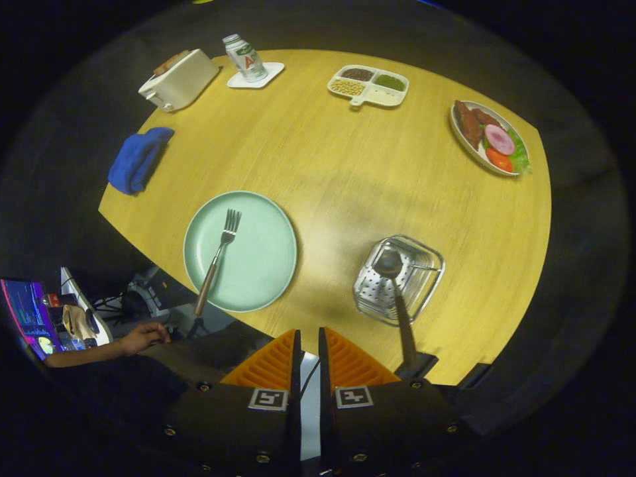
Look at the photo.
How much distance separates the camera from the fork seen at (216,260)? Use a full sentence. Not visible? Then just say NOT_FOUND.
The range from the camera to the fork seen at (216,260) is 31.5 cm.
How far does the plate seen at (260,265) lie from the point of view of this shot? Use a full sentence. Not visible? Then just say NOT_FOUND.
The camera's distance to the plate seen at (260,265) comes out to 32.7 cm.
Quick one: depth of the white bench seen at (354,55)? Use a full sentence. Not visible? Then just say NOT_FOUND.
NOT_FOUND
